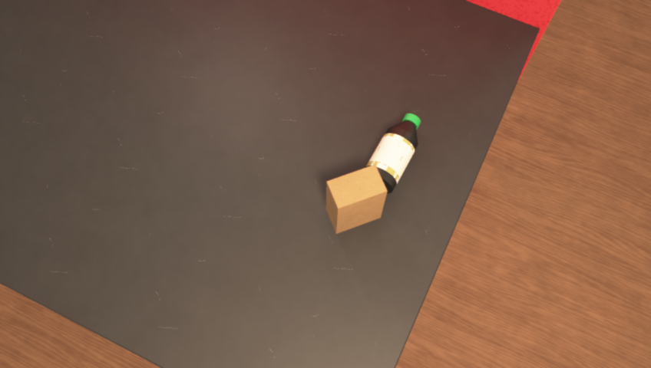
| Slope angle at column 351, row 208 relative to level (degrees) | 90 deg |
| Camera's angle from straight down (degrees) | 23 deg |
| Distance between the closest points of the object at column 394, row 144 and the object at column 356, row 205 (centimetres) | 1.1 centimetres |
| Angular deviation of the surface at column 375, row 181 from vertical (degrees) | 90 deg |
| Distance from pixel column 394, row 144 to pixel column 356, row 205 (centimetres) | 15.1 centimetres |
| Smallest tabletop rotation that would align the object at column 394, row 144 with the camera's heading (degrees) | 28 deg |
